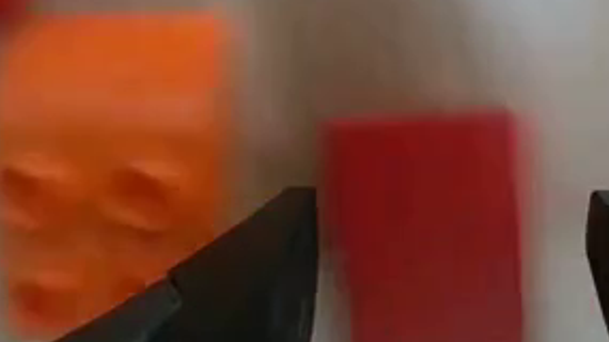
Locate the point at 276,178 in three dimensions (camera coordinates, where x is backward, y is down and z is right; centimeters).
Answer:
(-12.2, 0.1, -0.4)

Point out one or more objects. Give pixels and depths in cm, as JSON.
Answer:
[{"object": "small red cube", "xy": [424, 231], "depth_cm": 10.6}]

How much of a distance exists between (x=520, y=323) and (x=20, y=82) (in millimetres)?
83

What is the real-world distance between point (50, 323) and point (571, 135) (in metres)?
0.087

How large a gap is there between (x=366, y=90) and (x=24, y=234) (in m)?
0.055

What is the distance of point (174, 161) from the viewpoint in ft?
0.329

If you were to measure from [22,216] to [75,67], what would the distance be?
22 millimetres

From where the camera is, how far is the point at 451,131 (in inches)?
4.08

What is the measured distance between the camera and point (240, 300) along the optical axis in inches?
2.93

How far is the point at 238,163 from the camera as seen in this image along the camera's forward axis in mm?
122

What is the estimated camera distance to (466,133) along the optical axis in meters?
0.104

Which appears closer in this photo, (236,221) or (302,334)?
(302,334)

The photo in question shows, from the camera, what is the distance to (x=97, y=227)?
103 mm

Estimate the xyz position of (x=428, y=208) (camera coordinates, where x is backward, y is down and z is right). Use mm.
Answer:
(-105, 6, 19)

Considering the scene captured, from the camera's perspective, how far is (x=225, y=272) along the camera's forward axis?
0.264ft

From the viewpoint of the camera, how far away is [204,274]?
8.0 centimetres

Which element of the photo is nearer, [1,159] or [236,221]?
[1,159]
